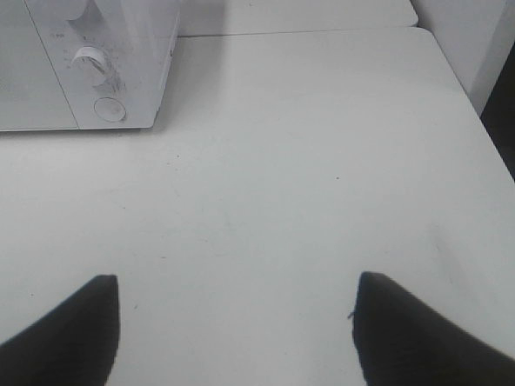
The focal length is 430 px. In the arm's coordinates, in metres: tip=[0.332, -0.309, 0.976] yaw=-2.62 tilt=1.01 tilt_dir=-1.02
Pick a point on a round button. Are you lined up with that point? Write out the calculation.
Round button: pixel (110, 109)
Going straight down, the gripper lands: below the picture
Offset right in the picture ≈ -0.150 m
Offset up in the picture ≈ 0.342 m
Picture right, in the arm's axes = (cos(yaw), sin(yaw)) = (cos(-2.62), sin(-2.62)) = (-0.867, -0.498)
Picture up, in the arm's axes = (-sin(yaw), cos(yaw)) = (0.498, -0.867)
Move = offset right × picture right + offset up × picture up = -0.150 × (-0.867, -0.498) + 0.342 × (0.498, -0.867) = (0.300, -0.222) m
Target = tip + move = (0.332, -0.309) + (0.300, -0.222) = (0.632, -0.531) m
Length of the move = √(0.300² + (-0.222)²) = 0.373 m
Lined up (within 0.02 m)? 0.373 ≥ 0.02, so no
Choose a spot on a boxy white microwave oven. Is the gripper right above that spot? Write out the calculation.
Boxy white microwave oven: pixel (46, 64)
Going straight down, the gripper lands: below the picture
Offset right in the picture ≈ -0.204 m
Offset up in the picture ≈ 0.349 m
Picture right, in the arm's axes = (cos(yaw), sin(yaw)) = (cos(-2.62), sin(-2.62)) = (-0.867, -0.498)
Picture up, in the arm's axes = (-sin(yaw), cos(yaw)) = (0.498, -0.867)
Move = offset right × picture right + offset up × picture up = -0.204 × (-0.867, -0.498) + 0.349 × (0.498, -0.867) = (0.351, -0.201) m
Target = tip + move = (0.332, -0.309) + (0.351, -0.201) = (0.683, -0.510) m
Length of the move = √(0.351² + (-0.201)²) = 0.404 m
Lined up (within 0.02 m)? 0.404 ≥ 0.02, so no
